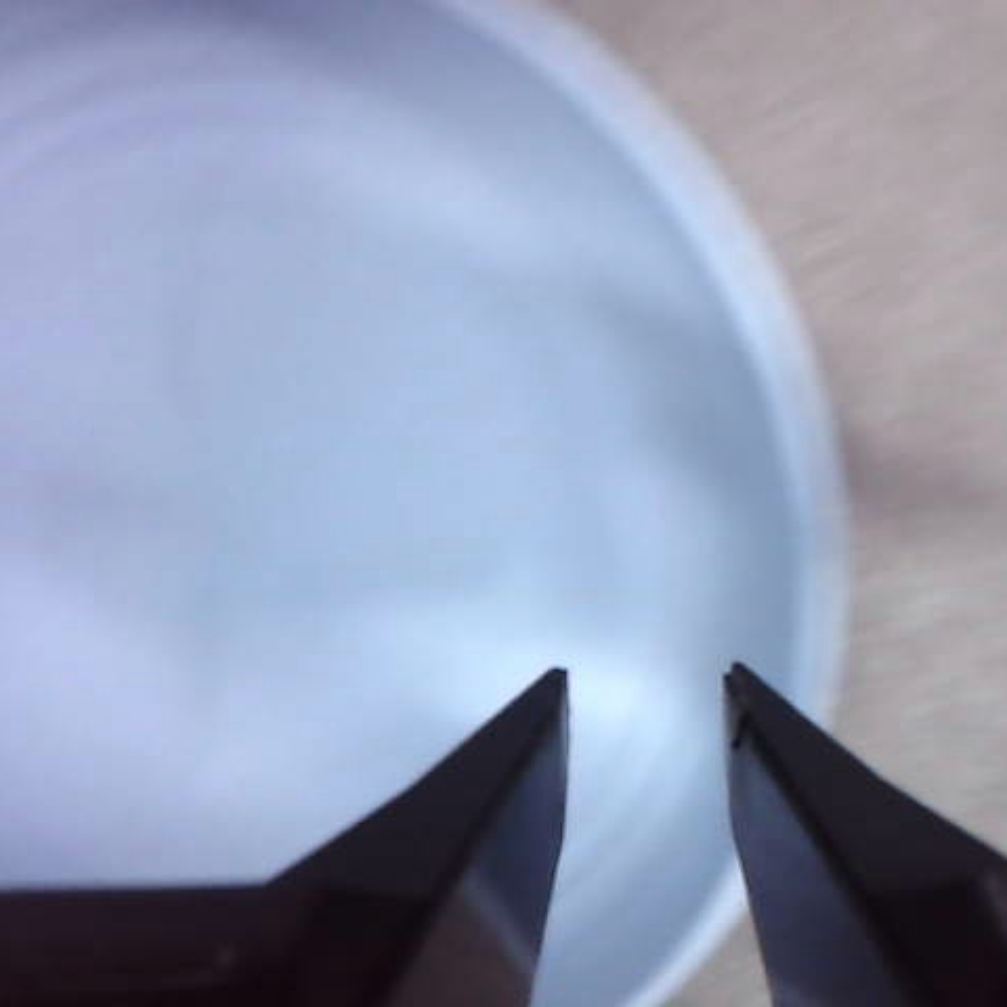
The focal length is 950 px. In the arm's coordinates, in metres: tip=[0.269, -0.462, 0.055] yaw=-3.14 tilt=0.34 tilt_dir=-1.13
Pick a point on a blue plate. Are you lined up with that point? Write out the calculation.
Blue plate: pixel (277, 418)
Going straight down, the gripper lands at: (671, 656)
Gap right in the image ≈ -0.068 m
Gap up in the image ≈ 0.040 m
Image right, in the arm's axes = (cos(yaw), sin(yaw)) = (cos(-3.14), sin(-3.14)) = (-1.000, -0.002)
Image up, in the arm's axes = (-sin(yaw), cos(yaw)) = (0.002, -1.000)
Move = gap right × image right + gap up × image up = -0.068 × (-1.000, -0.002) + 0.040 × (0.002, -1.000) = (0.068, -0.040) m
New position = tip + move = (0.269, -0.462) + (0.068, -0.040) = (0.337, -0.502) m
Distance to move = √(0.068² + (-0.040)²) = 0.079 m
Lined up (within 0.02 m)? 0.079 ≥ 0.02, so no
